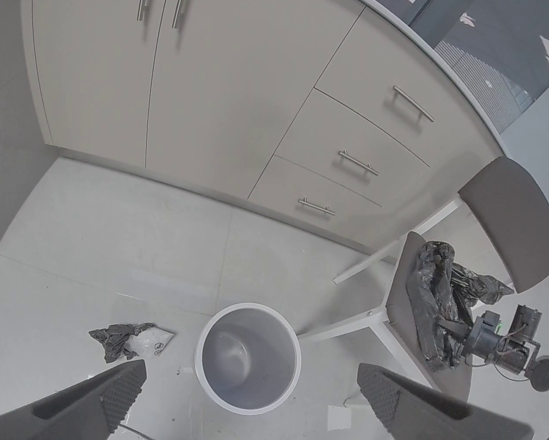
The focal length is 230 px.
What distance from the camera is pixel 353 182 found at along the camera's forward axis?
0.739 metres

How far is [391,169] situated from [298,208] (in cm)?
35.0

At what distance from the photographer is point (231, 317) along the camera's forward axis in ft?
1.594

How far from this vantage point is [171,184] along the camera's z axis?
842 millimetres

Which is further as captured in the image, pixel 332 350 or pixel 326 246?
pixel 326 246

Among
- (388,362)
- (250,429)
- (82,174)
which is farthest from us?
(388,362)

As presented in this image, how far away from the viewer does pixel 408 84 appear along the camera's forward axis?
47.8cm

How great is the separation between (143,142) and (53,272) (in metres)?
0.488

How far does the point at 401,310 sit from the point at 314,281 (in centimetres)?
53.0

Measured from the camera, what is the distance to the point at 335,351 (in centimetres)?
76.3

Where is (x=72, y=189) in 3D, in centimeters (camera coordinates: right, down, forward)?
(-72.3, -13.8, 63.3)

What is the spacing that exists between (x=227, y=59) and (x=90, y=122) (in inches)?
18.01

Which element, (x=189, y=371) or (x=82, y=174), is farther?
(x=82, y=174)

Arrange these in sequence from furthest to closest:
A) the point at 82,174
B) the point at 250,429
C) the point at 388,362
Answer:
the point at 388,362, the point at 82,174, the point at 250,429

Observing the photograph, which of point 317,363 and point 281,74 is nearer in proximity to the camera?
point 281,74

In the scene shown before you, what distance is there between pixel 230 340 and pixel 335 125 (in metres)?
0.680

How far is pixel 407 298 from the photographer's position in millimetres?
417

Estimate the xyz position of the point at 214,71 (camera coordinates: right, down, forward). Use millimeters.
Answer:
(-130, -354, 479)

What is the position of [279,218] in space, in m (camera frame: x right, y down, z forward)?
(0.022, -0.007, 0.992)

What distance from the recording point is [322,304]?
0.864 m

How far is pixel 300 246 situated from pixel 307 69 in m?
0.678

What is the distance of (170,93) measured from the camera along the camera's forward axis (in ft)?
1.676

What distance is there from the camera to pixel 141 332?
18.18 inches
